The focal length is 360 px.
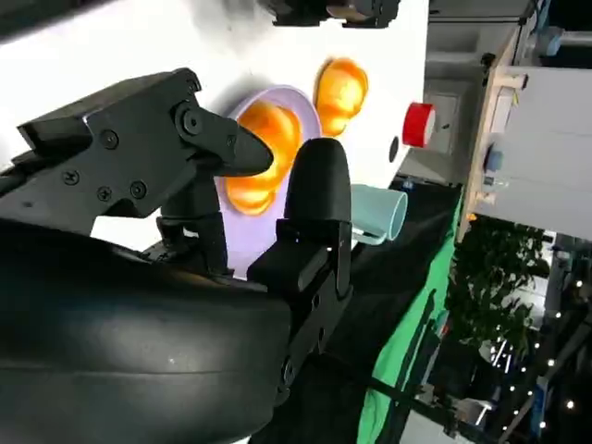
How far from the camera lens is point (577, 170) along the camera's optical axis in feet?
6.681

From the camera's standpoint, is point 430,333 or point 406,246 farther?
point 430,333

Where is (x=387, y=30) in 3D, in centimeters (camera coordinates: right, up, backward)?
(14.2, 30.6, -56.2)

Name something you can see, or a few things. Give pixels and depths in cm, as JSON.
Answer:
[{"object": "loose bread", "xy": [340, 88], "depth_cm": 42.4}, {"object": "plate", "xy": [250, 245], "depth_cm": 38.4}]

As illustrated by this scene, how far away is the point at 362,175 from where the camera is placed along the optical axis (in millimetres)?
647

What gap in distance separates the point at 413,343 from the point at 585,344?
4.215m

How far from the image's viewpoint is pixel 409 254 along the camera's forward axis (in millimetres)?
1067

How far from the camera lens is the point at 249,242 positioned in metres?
0.382

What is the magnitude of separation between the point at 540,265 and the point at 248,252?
4448 millimetres

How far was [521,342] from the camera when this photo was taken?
12.770ft

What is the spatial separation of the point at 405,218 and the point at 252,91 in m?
0.907

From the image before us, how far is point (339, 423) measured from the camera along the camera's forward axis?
0.785 m

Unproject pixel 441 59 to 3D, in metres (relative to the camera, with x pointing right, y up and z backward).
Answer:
(0.791, 0.903, -1.955)

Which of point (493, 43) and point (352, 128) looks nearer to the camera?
point (352, 128)

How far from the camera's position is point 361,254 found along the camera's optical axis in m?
1.085

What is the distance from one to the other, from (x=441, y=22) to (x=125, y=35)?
234.4 centimetres

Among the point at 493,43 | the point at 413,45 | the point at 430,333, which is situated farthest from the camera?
the point at 493,43

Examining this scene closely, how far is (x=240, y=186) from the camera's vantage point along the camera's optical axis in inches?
12.76
